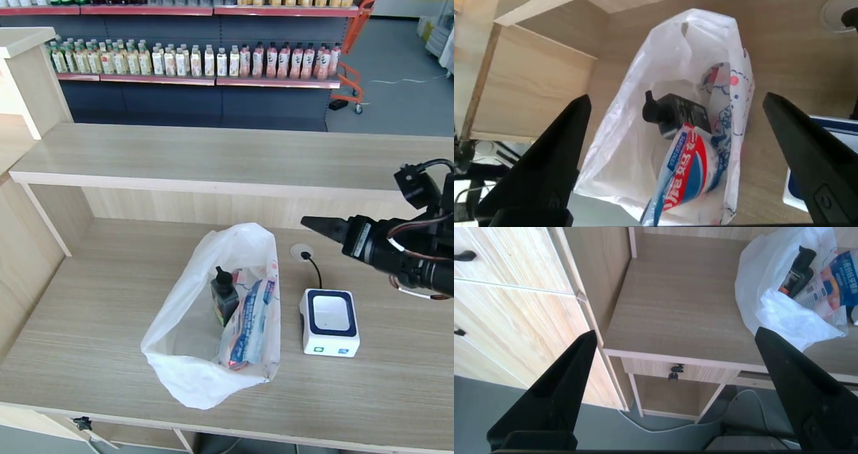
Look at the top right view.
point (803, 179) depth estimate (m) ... 0.087
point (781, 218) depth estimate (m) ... 0.275
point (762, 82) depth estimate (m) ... 0.330
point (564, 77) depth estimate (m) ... 0.625
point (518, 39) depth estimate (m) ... 0.528
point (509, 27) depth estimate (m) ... 0.509
